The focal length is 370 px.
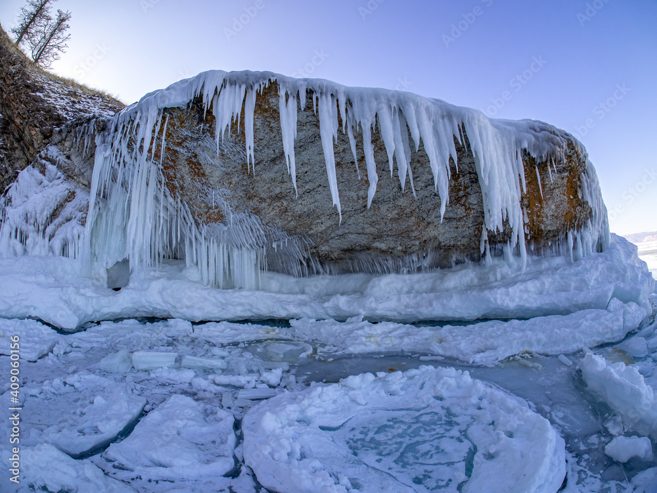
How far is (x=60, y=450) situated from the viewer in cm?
200

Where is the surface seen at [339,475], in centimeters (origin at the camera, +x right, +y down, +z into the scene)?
(6, 119, 194)

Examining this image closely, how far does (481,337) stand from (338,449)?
8.41ft

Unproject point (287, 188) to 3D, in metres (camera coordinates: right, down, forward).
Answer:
(-0.53, -0.75, 4.85)

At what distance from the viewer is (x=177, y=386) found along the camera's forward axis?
10.4 ft

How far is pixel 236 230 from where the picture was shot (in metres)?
5.28

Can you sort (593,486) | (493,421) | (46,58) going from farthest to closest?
(46,58) > (493,421) > (593,486)

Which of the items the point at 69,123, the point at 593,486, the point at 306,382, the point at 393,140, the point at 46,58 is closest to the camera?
the point at 593,486

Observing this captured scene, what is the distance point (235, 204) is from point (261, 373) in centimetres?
241

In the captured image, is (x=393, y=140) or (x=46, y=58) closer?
(x=393, y=140)

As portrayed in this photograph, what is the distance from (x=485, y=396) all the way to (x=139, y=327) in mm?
4254

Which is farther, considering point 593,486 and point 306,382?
point 306,382

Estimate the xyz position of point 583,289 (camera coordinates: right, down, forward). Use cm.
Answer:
(309, 52, 451)

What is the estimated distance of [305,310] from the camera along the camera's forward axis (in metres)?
5.48

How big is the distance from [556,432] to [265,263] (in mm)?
4314

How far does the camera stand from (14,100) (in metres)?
5.38

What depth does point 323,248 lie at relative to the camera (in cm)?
557

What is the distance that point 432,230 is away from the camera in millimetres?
5203

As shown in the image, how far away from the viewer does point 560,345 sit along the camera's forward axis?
3869 millimetres

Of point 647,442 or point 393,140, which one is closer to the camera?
point 647,442

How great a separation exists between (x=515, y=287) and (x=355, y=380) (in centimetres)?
272

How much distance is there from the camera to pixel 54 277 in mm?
4695

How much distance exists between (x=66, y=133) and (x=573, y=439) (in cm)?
633
